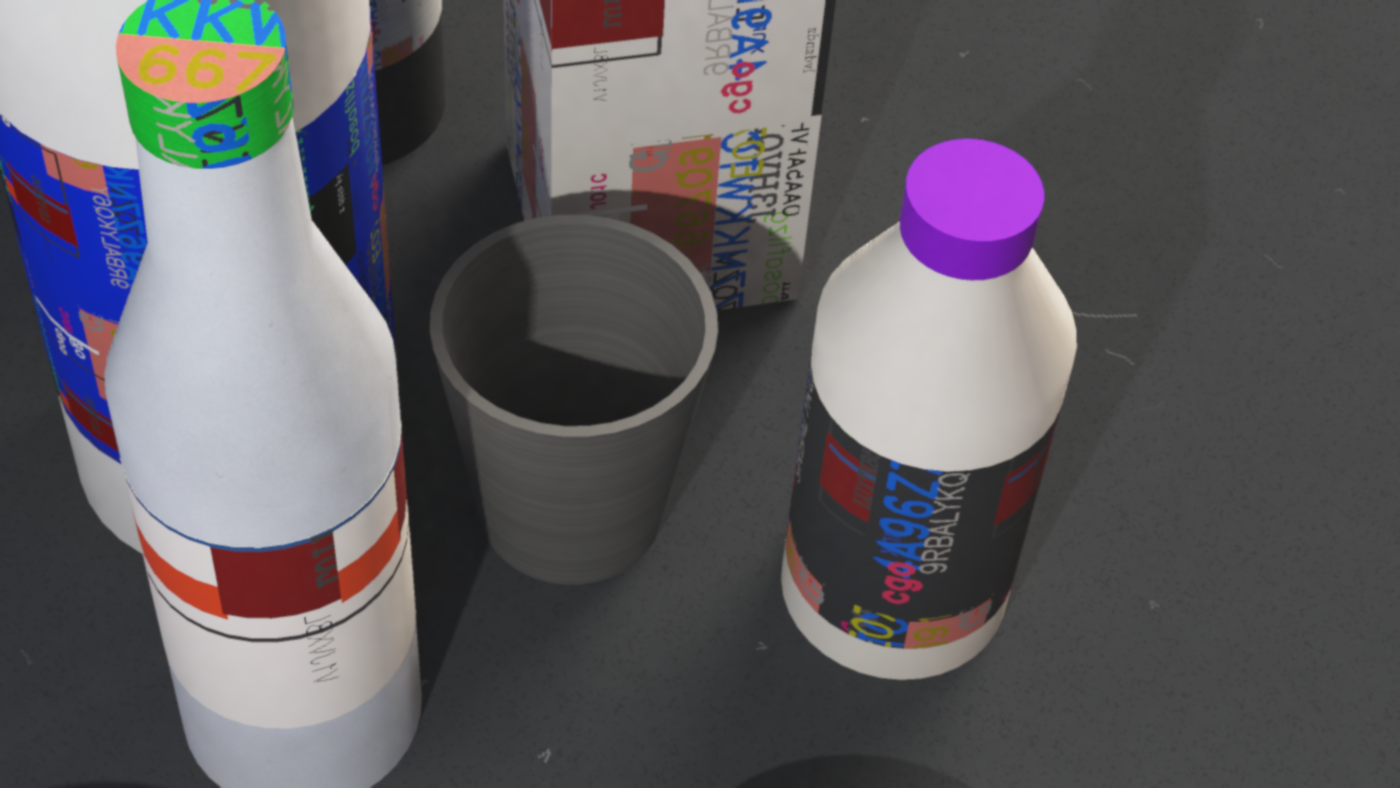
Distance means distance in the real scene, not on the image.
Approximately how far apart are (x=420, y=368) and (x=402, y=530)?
144 mm

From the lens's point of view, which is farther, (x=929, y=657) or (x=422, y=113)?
(x=422, y=113)

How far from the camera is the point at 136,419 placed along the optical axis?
1.605 feet

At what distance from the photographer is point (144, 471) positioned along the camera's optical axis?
49.8cm

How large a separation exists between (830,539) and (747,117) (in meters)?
0.119

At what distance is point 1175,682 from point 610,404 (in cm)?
16.7

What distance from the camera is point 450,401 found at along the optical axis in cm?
59.4

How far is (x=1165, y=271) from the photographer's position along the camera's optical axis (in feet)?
2.362

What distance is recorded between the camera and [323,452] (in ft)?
1.610

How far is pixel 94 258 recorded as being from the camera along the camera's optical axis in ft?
1.781

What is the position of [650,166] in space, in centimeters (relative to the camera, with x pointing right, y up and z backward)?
(-1.3, 6.1, -64.6)

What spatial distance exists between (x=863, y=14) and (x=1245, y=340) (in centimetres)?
16.9

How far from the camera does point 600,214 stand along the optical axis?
25.87 inches

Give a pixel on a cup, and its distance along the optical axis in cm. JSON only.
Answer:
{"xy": [572, 361], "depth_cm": 64.7}

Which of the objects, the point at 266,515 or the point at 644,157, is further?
the point at 644,157

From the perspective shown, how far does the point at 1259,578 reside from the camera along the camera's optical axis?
654 millimetres

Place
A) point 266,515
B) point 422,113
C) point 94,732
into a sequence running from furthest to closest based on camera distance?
1. point 422,113
2. point 94,732
3. point 266,515

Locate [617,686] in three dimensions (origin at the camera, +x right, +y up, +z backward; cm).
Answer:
(-2.1, -7.5, -62.3)
